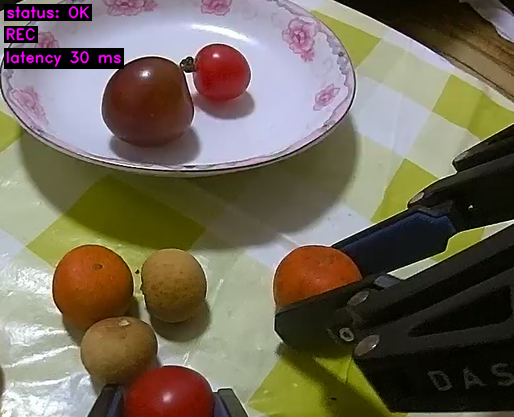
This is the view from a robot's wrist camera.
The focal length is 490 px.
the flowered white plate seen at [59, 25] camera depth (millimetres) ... 258
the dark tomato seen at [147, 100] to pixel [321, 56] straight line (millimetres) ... 111
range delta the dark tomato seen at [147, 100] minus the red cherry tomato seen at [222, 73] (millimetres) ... -37
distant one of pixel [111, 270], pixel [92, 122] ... pixel [92, 122]
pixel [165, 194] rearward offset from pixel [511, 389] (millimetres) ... 134
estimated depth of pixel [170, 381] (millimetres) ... 139
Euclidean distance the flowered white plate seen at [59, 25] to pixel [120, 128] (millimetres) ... 106
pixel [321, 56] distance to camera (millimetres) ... 266
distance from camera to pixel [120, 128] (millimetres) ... 207
